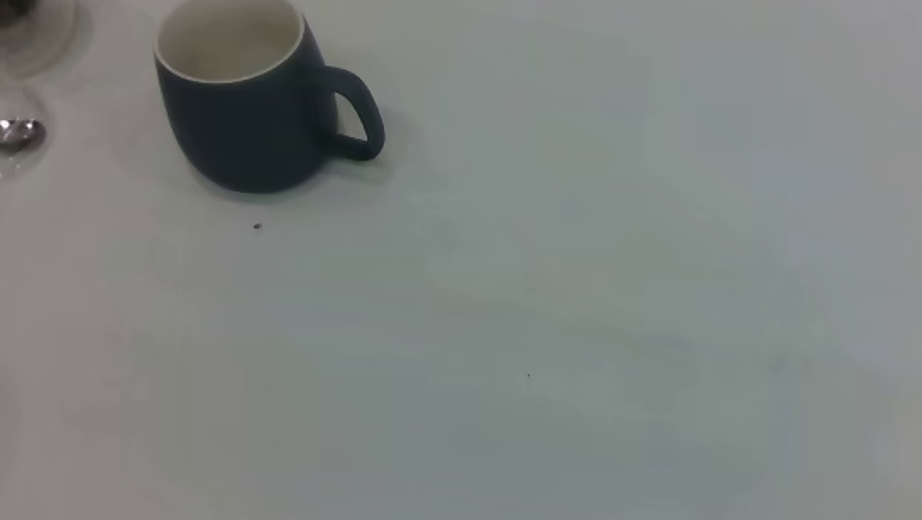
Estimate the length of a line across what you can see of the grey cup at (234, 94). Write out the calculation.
Physical size ~ 9.1 cm
Opposite edges: (168, 118), (324, 63)
Apparent size = sqrt((324 - 168)**2 + (118 - 63)**2) = 165 px
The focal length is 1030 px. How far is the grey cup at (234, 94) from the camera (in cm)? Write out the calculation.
Depth = focal length * physical size / apparent size = 1030 * 9.1 / 165 = 56.8 cm
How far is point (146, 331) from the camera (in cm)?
55.9
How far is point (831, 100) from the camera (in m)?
0.646
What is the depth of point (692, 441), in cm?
52.0
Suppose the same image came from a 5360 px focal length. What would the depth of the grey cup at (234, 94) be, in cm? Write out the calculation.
Depth = focal length * physical size / apparent size = 5360 * 9.1 / 165 = 295.6 cm
